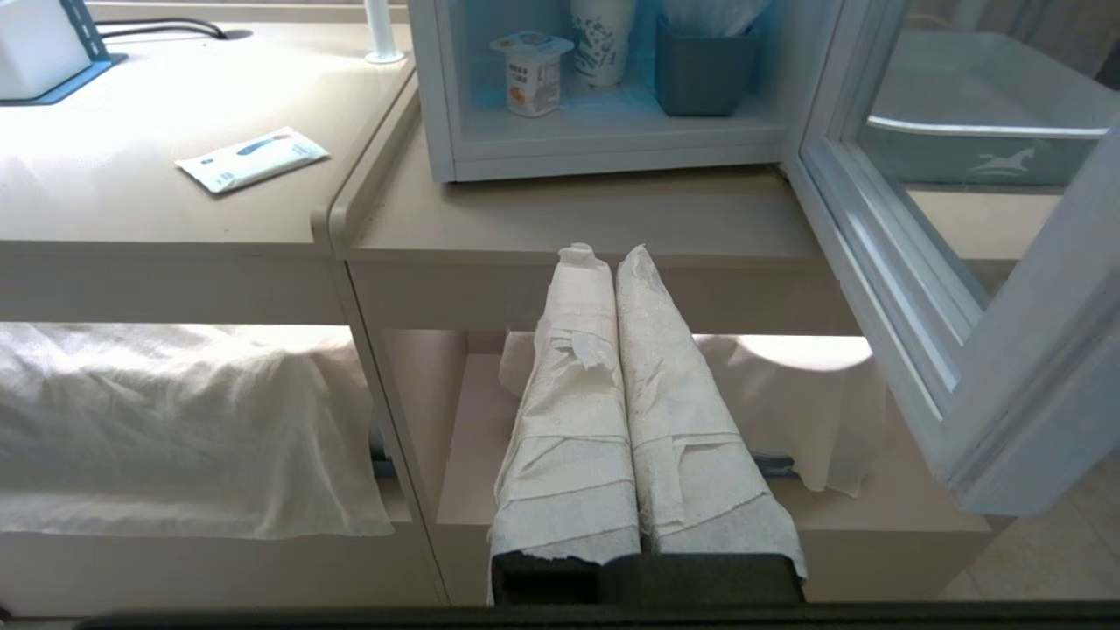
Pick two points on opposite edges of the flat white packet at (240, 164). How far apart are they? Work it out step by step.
True size: about 12.2 cm
Edges: (193, 179), (314, 142)
Apparent size = sqrt((314 - 193)^2 + (179 - 142)^2) = 127 px
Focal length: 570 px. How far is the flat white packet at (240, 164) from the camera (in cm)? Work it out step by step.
Distance = focal length * true size / apparent size = 570 * 12.2 / 127 = 54.8 cm
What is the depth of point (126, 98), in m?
0.727
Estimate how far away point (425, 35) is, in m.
0.451
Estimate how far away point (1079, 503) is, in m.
1.281
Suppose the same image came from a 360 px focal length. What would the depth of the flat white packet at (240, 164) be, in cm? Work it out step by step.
Distance = focal length * true size / apparent size = 360 * 12.2 / 127 = 34.6 cm
